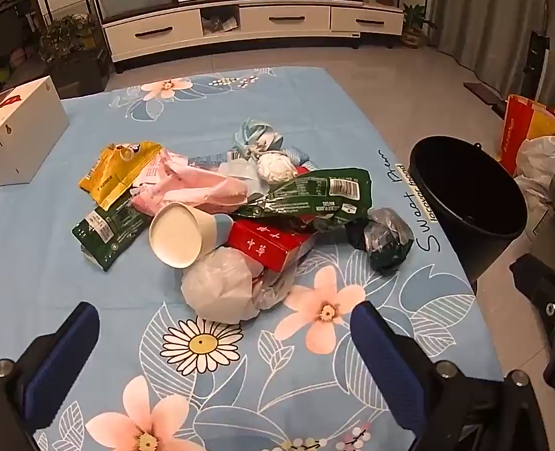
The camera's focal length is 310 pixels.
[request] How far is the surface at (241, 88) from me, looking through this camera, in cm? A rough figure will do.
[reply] ~55 cm
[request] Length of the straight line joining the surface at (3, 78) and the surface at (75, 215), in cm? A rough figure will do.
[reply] ~312 cm
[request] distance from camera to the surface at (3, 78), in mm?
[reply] ~1817 mm
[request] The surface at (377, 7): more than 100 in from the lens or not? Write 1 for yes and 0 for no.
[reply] 0
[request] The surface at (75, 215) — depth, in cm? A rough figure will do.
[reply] ~34 cm
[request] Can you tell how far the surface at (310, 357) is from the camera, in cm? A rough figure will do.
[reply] ~25 cm
